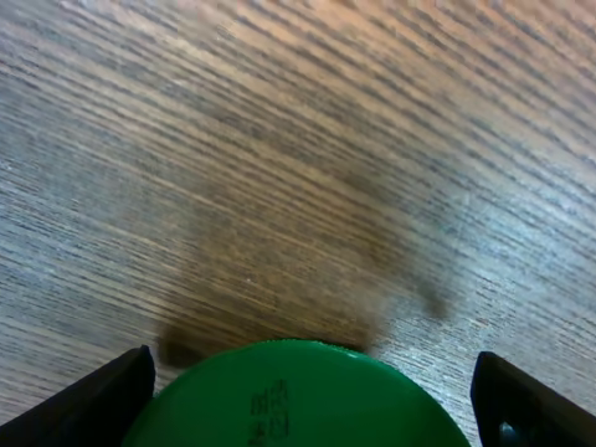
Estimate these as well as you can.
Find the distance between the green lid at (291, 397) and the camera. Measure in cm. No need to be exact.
Estimated at 8 cm.
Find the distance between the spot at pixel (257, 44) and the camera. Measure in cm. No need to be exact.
Estimated at 8 cm.
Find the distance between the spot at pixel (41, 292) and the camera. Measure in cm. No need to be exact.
Estimated at 10 cm.
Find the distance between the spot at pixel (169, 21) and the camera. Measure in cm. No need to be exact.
Estimated at 7 cm.
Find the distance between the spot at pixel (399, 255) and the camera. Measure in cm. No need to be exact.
Estimated at 9 cm.
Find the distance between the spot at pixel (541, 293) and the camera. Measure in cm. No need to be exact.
Estimated at 10 cm.
